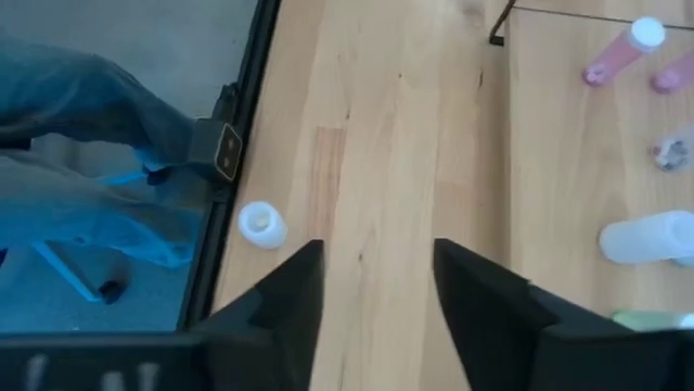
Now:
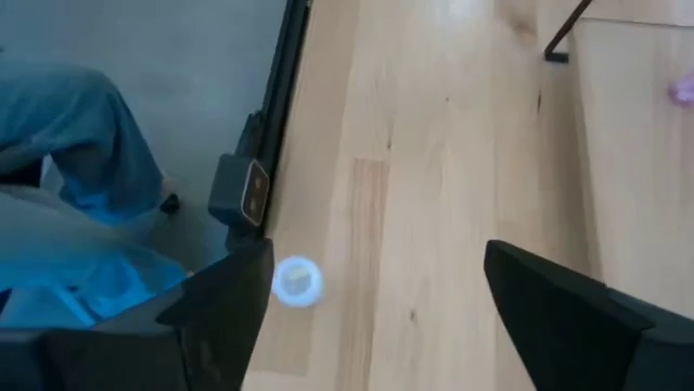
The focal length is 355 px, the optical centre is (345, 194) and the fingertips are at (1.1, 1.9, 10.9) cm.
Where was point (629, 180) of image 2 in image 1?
[541, 148]
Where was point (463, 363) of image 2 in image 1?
[399, 297]
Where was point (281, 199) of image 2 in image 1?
[252, 159]
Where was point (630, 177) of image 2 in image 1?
[542, 145]
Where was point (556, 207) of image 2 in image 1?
[487, 171]
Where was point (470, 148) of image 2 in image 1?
[417, 119]
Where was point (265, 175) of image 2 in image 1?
[237, 138]
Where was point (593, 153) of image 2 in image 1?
[513, 124]
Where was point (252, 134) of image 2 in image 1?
[227, 101]
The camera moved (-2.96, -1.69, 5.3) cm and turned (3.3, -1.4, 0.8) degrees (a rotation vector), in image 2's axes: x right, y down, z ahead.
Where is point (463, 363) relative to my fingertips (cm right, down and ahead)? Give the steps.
Same point in image 1: (399, 297)
Lens distortion: small
Without the rotation = (399, 297) rotated by (-3.3, 1.4, -0.8) degrees = (411, 319)
Parallax in x = 411 - 463 = -52 px
Pixels from centre = 411 - 345 = 66 px
Depth = (focal length * move right - pixels from centre * move ahead) / parallax = (355 * (-2.96) - 66 * 5.3) / (-52) = (-1050.8 - 349.8) / (-52) = -1400.6 / (-52) = 26.9 cm
Right of the camera ~ 9.1 cm
Down from the camera ~ 12.9 cm
Offset = (right, down, depth) - fingertips = (9.1, 12.9, 26.9) - (1.1, 1.9, 10.9) = (8.0, 11.0, 16.0) cm
Is that point where the fingertips would close? no
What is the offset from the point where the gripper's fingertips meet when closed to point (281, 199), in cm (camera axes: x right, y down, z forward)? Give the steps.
Same point in image 1: (252, 159)
Lens distortion: small
Without the rotation = (252, 159) rotated by (-3.3, 1.4, -0.8) degrees = (261, 181)
Parallax in x = 261 - 281 = -20 px
Pixels from centre = 261 - 345 = -84 px
Depth = (focal length * move right - pixels from centre * move ahead) / parallax = (355 * (-2.96) - (-84) * 5.3) / (-20) = (-1050.8 - (-445.2)) / (-20) = -605.6 / (-20) = 30.3 cm
Right of the camera = (x - centre x) * depth / focal length = (281 - 345) * 30.3 / 355 = -5.5 cm
Down from the camera = (y - centre y) * depth / focal length = (199 - 194) * 30.3 / 355 = 0.4 cm
Offset = (right, down, depth) - fingertips = (-5.5, 0.4, 30.3) - (1.1, 1.9, 10.9) = (-6.6, -1.5, 19.4) cm
Is that point where the fingertips would close? no
